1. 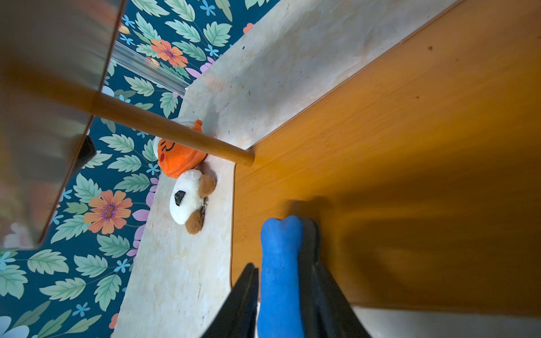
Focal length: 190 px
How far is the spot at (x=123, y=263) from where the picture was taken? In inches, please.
20.5 in

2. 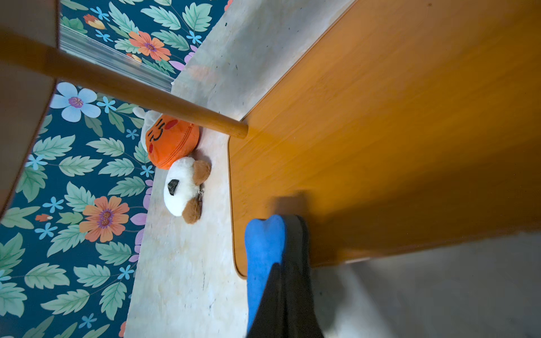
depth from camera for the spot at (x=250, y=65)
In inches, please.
8.9 in

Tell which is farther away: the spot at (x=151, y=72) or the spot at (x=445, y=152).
the spot at (x=151, y=72)

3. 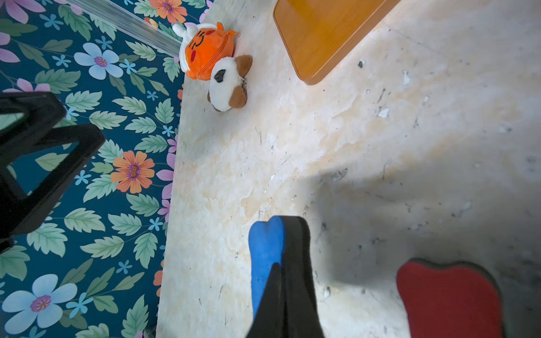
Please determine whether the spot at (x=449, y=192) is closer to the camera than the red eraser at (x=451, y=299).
no

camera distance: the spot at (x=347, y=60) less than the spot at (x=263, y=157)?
yes

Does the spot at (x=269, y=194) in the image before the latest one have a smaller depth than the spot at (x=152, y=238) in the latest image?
yes

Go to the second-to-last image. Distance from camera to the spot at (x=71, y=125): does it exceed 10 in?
yes

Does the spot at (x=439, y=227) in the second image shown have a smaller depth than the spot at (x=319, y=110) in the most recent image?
yes

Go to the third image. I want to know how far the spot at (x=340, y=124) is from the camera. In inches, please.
6.3 in

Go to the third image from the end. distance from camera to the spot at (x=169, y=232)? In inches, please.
13.9 in

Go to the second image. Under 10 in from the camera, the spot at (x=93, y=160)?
no

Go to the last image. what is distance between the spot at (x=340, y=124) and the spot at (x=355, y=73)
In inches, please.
1.6 in

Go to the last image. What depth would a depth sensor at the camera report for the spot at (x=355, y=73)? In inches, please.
6.2 in

